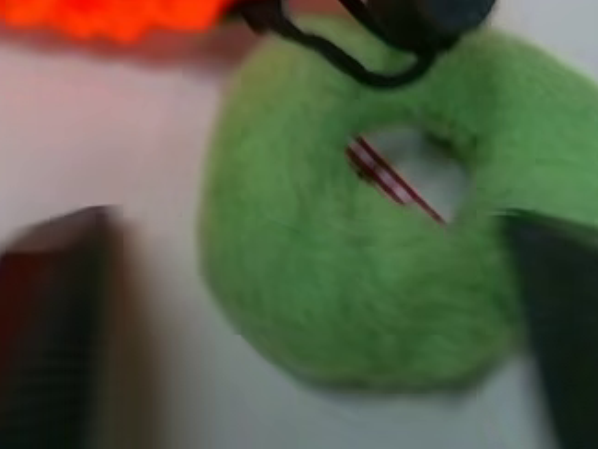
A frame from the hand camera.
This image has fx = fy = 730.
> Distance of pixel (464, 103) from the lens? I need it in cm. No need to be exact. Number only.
11
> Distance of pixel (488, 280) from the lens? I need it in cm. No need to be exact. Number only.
10
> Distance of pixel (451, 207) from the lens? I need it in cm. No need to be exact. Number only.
12
